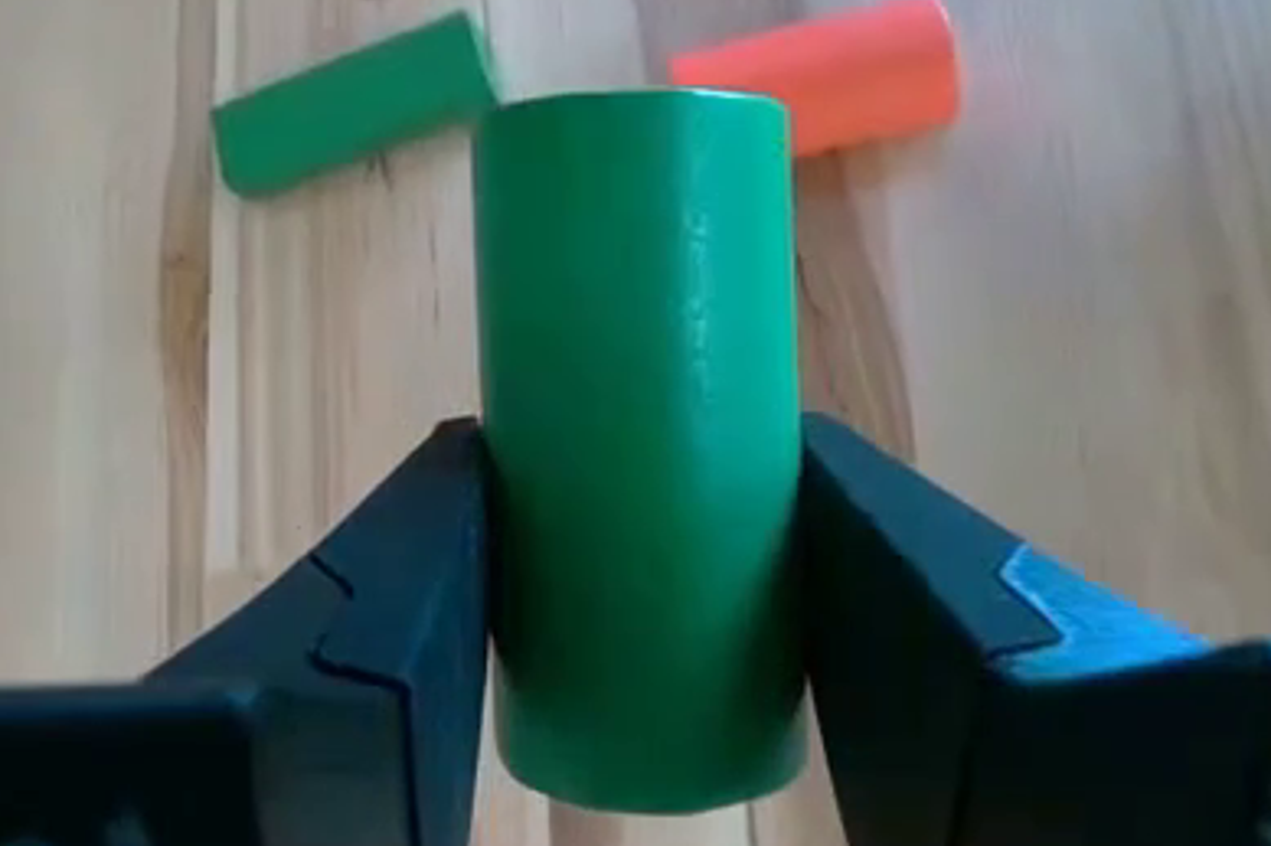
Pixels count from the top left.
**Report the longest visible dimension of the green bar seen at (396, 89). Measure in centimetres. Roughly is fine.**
8 cm.

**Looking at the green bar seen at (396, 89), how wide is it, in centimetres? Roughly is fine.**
3 cm.

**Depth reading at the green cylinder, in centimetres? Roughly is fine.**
9 cm.

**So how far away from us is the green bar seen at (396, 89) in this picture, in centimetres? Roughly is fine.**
27 cm.

